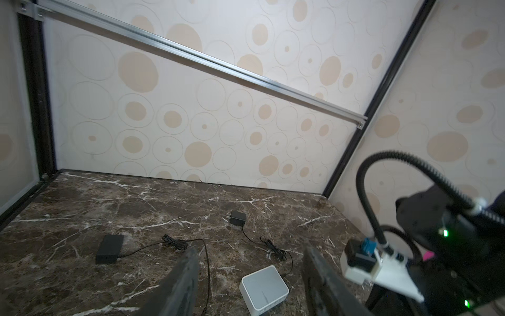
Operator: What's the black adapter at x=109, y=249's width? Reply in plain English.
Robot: That'd be about 1.7 inches.
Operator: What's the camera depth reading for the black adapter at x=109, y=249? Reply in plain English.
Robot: Depth: 14.3 inches.
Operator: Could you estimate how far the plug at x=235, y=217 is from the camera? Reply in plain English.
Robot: It's 22.3 inches away.
